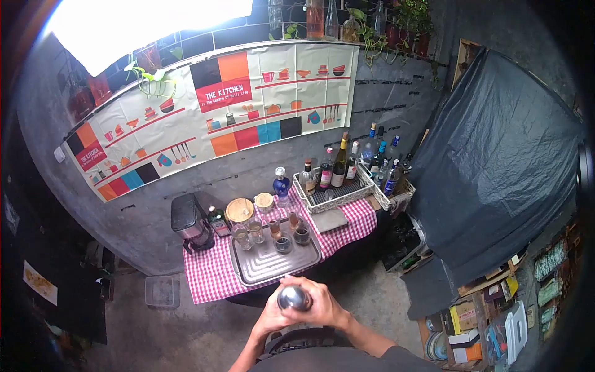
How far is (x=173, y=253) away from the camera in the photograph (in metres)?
1.178

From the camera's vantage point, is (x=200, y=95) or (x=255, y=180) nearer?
(x=200, y=95)

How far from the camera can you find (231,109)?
2.283 ft

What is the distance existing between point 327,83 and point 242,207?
2.464ft

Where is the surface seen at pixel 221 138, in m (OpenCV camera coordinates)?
(-0.340, -0.211, 0.775)

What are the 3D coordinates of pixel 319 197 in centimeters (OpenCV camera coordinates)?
(11.6, 6.2, 106.5)

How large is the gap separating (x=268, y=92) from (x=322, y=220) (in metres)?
0.661

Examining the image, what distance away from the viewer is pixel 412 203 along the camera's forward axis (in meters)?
1.154

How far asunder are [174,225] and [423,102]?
5.615 feet

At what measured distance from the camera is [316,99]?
2.647 feet

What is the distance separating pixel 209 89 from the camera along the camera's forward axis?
0.598 metres

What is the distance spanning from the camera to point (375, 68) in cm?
76.7

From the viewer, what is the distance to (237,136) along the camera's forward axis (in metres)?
0.802

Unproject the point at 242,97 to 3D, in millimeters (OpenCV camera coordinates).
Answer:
(-222, -357, 679)

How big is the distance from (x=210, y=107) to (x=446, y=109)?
1222 millimetres

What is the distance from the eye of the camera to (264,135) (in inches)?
33.22

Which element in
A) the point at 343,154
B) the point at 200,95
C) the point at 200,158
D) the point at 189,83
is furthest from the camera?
the point at 343,154

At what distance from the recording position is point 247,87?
25.98 inches

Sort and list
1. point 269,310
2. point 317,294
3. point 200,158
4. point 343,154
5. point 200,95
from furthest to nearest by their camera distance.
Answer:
point 343,154
point 200,158
point 200,95
point 269,310
point 317,294

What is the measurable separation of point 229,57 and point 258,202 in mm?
725

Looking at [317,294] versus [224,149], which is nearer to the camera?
[317,294]

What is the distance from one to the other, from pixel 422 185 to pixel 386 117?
48.9cm
